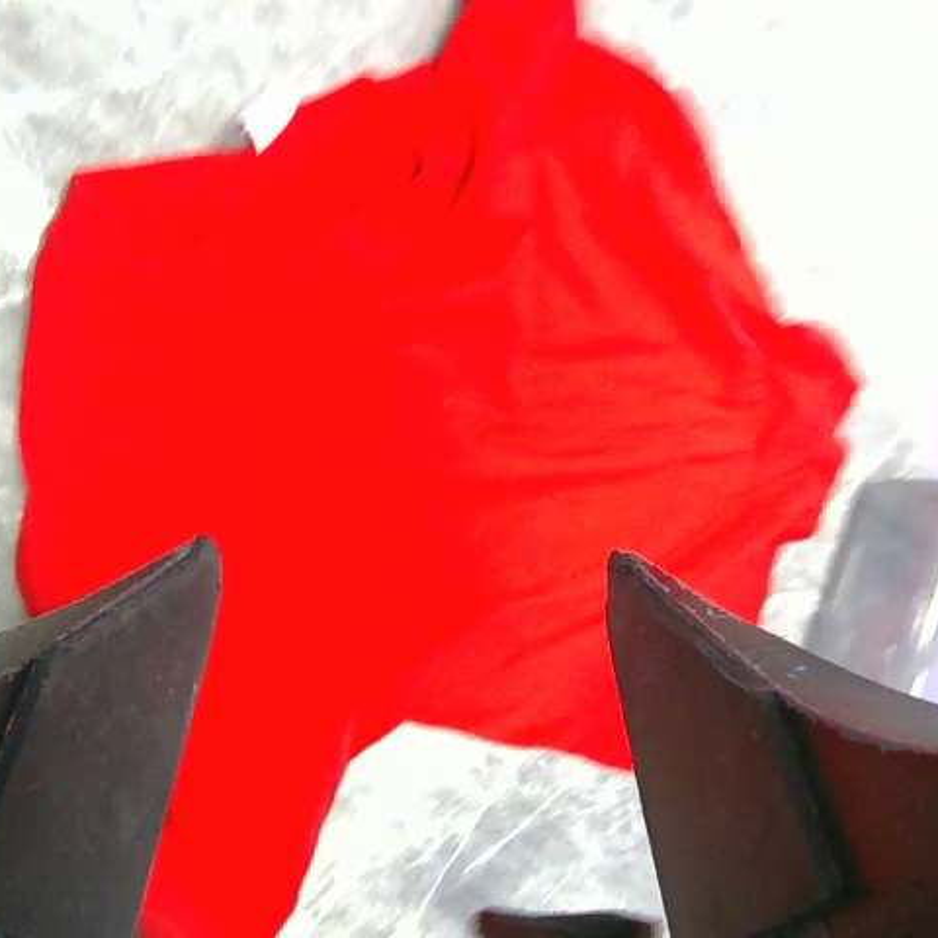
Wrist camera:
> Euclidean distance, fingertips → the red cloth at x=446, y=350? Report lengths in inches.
10.6 inches
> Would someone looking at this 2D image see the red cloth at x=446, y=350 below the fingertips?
no
